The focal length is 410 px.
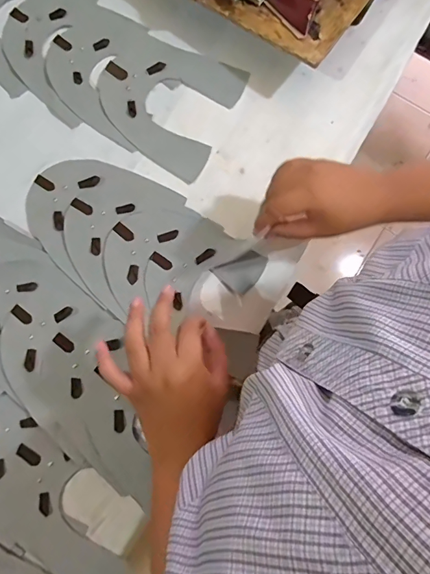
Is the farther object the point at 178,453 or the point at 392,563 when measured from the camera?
the point at 178,453

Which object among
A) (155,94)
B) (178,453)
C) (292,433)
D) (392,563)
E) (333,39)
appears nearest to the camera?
(392,563)

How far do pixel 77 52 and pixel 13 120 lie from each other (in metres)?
0.12

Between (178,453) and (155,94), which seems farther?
(155,94)

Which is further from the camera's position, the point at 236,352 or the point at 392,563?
the point at 236,352

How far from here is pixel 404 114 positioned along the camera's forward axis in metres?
1.25

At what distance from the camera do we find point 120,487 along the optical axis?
1.483ft

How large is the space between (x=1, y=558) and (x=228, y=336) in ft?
1.04

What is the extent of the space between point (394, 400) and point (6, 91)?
528 mm

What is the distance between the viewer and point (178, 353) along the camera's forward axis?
13.45 inches

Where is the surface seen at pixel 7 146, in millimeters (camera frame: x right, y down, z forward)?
(-252, -172, 476)

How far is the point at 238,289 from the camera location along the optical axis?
0.47 meters

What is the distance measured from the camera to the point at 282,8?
423 mm

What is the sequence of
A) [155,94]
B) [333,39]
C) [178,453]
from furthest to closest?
1. [155,94]
2. [333,39]
3. [178,453]

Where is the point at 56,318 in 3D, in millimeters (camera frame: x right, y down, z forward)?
(-177, 31, 462)

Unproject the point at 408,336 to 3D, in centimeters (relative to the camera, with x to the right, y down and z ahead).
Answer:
(9.5, 2.3, 20.8)

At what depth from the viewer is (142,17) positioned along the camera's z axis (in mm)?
479

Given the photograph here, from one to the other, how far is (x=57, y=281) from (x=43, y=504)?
228 mm

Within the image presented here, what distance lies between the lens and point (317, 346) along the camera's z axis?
0.27 m

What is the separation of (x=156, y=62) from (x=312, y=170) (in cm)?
26.9

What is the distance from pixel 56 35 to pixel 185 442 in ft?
1.60

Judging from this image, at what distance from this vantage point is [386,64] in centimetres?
48.2

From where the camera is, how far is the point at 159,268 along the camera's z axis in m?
0.47
